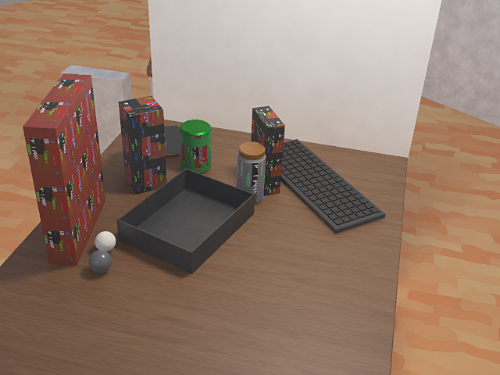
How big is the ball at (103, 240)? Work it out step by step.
True size: about 3.8 cm
Edges: (95, 238), (115, 243)
Size in pixels = sqrt((115 - 95)^2 + (243 - 238)^2) = 21 px
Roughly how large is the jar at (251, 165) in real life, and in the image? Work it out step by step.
True size: about 10.7 cm
Edges: (251, 141), (251, 191)
Size in pixels = 191 - 141 = 50 px
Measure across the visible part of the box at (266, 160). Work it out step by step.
True size: about 19.8 cm
Edges: (265, 195), (269, 106)
Size in pixels = sqrt((269 - 265)^2 + (195 - 106)^2) = 89 px
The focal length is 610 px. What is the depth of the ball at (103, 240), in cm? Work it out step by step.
Distance from the camera = focal length * true size / size in pixels = 610 * 3.8 / 21 = 110.4 cm
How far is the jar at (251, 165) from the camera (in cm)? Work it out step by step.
Distance from the camera = focal length * true size / size in pixels = 610 * 10.7 / 50 = 130.5 cm
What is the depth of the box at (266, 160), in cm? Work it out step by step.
Distance from the camera = focal length * true size / size in pixels = 610 * 19.8 / 89 = 135.7 cm
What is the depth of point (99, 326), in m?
1.04
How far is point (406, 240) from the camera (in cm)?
242.3
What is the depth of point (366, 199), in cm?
135.7
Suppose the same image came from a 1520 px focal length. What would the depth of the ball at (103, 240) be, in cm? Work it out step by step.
Distance from the camera = focal length * true size / size in pixels = 1520 * 3.8 / 21 = 275.0 cm
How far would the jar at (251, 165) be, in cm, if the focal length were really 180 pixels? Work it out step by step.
Distance from the camera = focal length * true size / size in pixels = 180 * 10.7 / 50 = 38.5 cm
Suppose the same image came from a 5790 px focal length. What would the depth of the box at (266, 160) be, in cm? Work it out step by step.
Distance from the camera = focal length * true size / size in pixels = 5790 * 19.8 / 89 = 1288.1 cm
